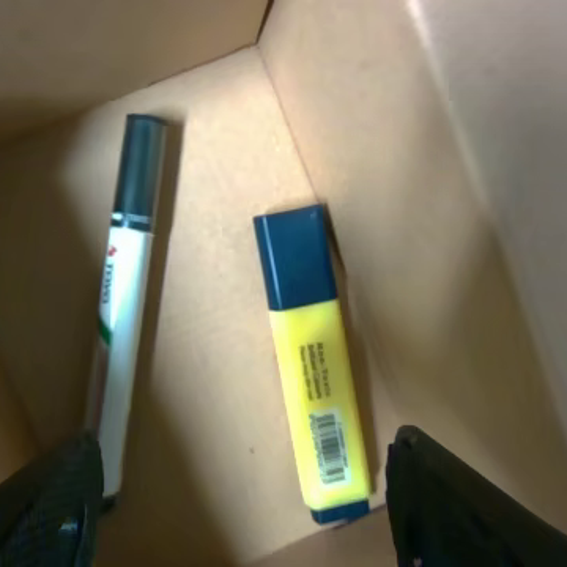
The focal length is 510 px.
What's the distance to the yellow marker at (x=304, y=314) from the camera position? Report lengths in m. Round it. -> 0.17 m.
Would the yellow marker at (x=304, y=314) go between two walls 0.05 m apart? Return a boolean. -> True
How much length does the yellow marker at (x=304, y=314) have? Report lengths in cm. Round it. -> 11 cm.
